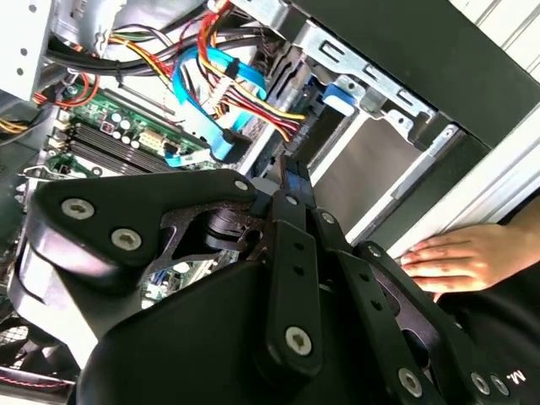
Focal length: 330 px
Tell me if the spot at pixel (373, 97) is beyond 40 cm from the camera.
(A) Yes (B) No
(B)
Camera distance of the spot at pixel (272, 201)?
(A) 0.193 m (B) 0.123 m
(B)
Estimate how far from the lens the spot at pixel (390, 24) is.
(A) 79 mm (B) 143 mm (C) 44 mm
(B)
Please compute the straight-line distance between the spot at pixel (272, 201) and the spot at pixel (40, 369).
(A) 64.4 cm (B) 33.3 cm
(B)
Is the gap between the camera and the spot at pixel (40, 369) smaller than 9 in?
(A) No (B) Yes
(A)
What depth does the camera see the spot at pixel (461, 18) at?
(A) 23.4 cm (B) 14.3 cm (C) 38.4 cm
(B)
